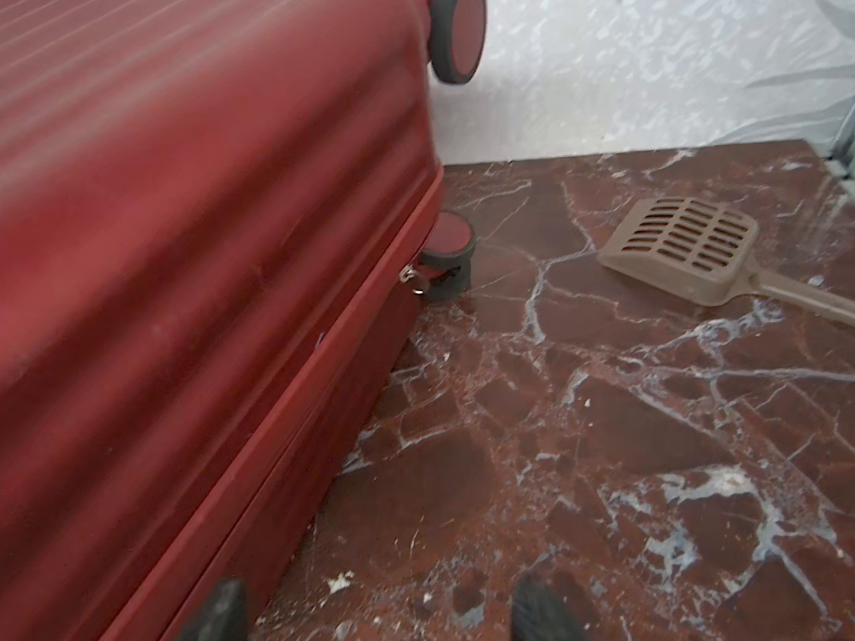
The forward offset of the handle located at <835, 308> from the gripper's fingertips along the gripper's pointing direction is 26.3 centimetres.
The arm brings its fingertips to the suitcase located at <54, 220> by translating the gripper 8.9 centimetres to the left, 4.7 centimetres up and 7.1 centimetres forward.
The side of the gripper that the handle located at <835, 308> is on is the right.
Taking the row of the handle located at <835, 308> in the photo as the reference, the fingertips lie below it.
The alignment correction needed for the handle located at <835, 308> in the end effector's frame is 32.5 centimetres to the right and 7.2 centimetres down.
